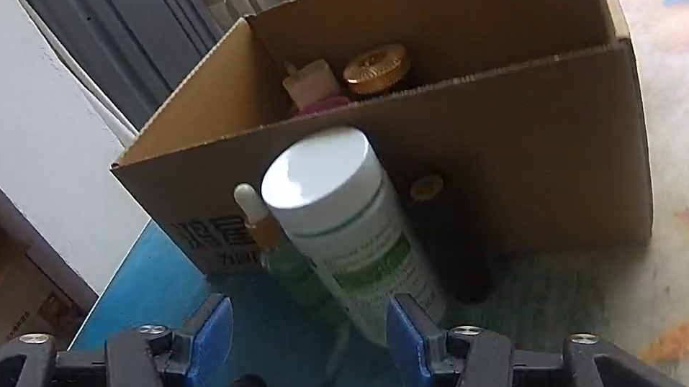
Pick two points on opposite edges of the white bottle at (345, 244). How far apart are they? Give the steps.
Actual size ~ 4.6 cm
Edge pixels: (312, 264), (402, 213)
Size in pixels = sqrt((402 - 312)**2 + (264 - 213)**2) = 103 px
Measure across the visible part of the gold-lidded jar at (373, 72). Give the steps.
Actual size ~ 5.5 cm
Edge pixels: (345, 83), (410, 60)
Size in pixels = sqrt((410 - 345)**2 + (83 - 60)**2) = 69 px
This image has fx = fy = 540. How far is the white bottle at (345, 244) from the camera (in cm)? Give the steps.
Distance = focal length * actual size / size in pixels = 540 * 4.6 / 103 = 24.1 cm
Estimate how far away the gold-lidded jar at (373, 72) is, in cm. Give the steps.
Distance = focal length * actual size / size in pixels = 540 * 5.5 / 69 = 43.0 cm
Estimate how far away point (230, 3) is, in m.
2.187
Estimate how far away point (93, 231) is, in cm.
106.3
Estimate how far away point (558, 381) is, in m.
0.081
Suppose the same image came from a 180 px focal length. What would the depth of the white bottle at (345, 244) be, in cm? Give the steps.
Distance = focal length * actual size / size in pixels = 180 * 4.6 / 103 = 8.0 cm
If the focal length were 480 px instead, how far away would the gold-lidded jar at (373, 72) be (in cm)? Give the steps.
Distance = focal length * actual size / size in pixels = 480 * 5.5 / 69 = 38.3 cm
